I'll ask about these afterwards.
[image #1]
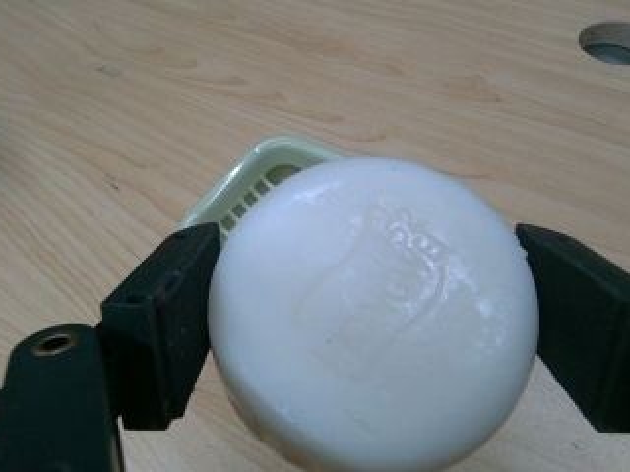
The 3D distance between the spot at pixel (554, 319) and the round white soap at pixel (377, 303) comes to thirty-seven millimetres.
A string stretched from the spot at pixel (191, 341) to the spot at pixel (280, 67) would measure two hundred seventy-three millimetres.
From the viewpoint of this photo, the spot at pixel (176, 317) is seventy-four millimetres away.
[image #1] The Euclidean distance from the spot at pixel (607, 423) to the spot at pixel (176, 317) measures seventy-six millimetres.
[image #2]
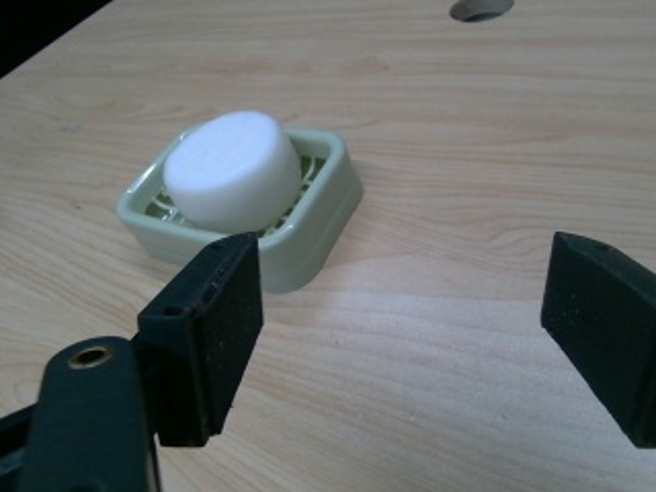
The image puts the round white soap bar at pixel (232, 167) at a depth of two hundred twelve millimetres.
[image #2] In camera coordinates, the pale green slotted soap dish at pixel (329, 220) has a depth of two hundred twenty-three millimetres.
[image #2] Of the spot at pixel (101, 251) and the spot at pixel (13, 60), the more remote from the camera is the spot at pixel (13, 60).
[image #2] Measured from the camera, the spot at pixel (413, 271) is two hundred six millimetres away.
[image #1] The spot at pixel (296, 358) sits seventy-five millimetres from the camera.
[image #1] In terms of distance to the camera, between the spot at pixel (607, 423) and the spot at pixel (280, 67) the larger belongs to the spot at pixel (280, 67).
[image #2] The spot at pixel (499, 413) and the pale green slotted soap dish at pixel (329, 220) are one hundred seventeen millimetres apart.
